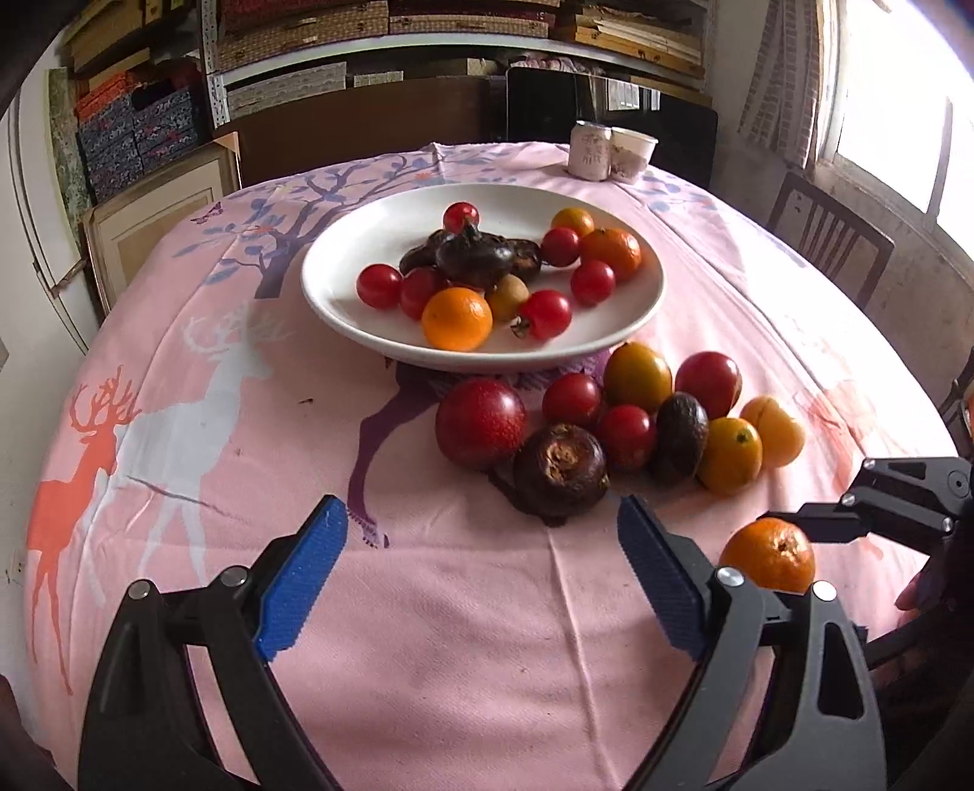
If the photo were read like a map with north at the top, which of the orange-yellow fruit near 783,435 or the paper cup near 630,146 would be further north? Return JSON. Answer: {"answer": "the paper cup"}
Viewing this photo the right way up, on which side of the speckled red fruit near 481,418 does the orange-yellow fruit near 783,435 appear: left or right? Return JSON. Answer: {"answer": "right"}
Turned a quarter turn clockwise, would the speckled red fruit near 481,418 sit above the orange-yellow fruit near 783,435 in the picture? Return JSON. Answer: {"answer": "yes"}
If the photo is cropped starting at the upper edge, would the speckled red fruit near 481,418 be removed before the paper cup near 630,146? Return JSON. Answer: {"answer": "no"}
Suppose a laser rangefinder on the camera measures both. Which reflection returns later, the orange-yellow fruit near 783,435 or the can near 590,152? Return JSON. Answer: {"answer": "the can"}
